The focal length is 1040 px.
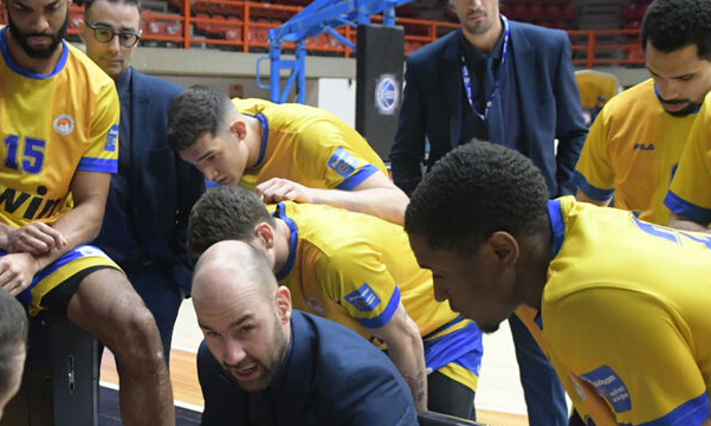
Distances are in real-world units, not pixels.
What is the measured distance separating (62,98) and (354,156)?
112 centimetres

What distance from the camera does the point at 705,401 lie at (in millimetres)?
1722

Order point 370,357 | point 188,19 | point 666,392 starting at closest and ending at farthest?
1. point 666,392
2. point 370,357
3. point 188,19

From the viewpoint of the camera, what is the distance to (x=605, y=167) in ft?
13.1

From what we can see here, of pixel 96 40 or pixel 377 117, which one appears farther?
pixel 377 117

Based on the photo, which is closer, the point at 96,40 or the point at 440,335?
the point at 440,335

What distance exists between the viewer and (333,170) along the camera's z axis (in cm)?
382

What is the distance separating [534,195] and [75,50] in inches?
79.4

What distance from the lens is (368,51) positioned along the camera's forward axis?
10.5 meters

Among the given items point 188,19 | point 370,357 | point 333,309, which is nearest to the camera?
point 370,357

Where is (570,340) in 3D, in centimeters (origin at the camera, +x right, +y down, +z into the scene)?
(35, 21, 174)

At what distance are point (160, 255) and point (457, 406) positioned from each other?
1304 millimetres

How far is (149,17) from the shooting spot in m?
15.1

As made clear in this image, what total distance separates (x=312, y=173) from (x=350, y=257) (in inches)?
30.3

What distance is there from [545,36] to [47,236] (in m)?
2.22

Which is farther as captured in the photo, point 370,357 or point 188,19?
point 188,19

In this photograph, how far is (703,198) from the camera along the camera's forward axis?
3.04 meters

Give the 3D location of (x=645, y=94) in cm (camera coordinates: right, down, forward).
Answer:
(101, -41, 379)

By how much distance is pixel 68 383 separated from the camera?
2.86 meters

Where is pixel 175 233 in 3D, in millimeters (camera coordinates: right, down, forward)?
(-711, 81, 4087)

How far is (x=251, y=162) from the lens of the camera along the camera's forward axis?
12.8 feet

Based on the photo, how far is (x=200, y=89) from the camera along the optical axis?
12.2ft

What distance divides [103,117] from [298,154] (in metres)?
0.86
